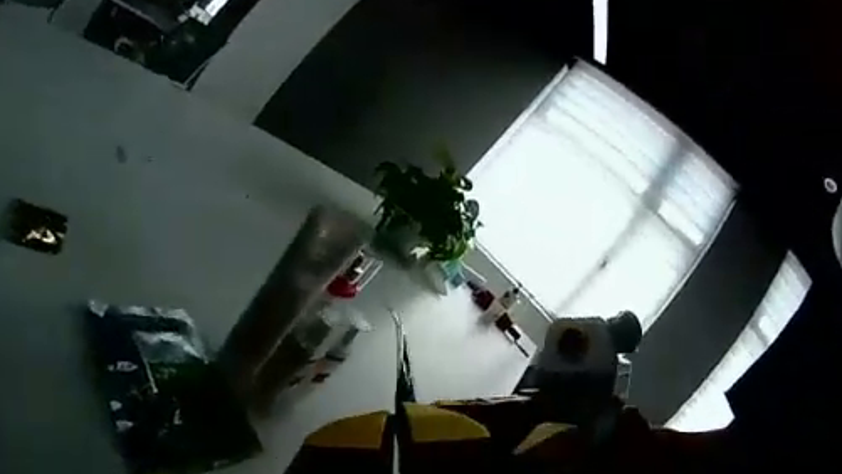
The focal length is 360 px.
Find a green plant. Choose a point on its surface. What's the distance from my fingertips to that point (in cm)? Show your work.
Where the fingertips would meet: at (383, 380), depth ≈ 12.4 cm
Green plant: at (426, 202), depth ≈ 107.1 cm
Forward = object depth − fingertip depth = 107.1 − 12.4 = 94.7 cm
Right of the fingertips ≈ 11.2 cm
Down from the fingertips ≈ -17.6 cm
Straight-line distance = √(forward² + right² + down²) = √(94.7² + 11.2² + (-17.6)²) = 97.0 cm
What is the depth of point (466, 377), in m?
0.713
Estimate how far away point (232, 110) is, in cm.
268.2
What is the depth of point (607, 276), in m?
2.103
